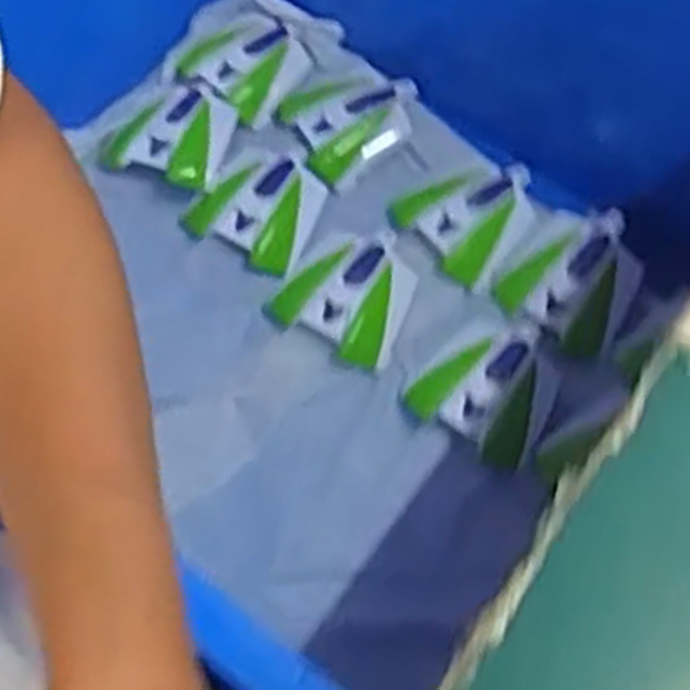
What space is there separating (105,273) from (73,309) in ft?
0.067

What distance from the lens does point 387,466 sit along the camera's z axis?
808mm

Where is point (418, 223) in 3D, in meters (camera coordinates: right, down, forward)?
(0.055, -0.093, 0.874)

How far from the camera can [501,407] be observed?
80.8cm

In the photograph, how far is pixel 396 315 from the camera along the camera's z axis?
841mm

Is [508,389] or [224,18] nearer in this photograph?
[508,389]

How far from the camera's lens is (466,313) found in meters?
0.847

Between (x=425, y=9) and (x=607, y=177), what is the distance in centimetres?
20.3

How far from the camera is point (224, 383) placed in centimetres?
83.3

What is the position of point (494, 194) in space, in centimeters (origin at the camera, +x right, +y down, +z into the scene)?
(11.4, -11.5, 87.6)

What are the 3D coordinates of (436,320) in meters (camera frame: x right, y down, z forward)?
(0.066, -0.019, 0.843)

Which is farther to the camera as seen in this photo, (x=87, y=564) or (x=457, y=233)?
(x=457, y=233)

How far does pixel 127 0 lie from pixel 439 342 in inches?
16.46

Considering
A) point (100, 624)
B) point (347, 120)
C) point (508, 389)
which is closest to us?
point (100, 624)

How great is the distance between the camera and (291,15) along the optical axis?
94.0 centimetres

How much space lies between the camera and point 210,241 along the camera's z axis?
2.857 ft

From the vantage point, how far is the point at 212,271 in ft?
2.839

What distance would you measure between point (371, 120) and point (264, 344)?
21.3 cm

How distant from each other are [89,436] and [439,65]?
69.6 centimetres

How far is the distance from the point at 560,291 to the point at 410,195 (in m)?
0.138

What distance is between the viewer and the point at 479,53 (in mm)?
914

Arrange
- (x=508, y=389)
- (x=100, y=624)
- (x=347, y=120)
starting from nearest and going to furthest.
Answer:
(x=100, y=624), (x=508, y=389), (x=347, y=120)

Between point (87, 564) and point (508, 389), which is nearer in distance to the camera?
point (87, 564)
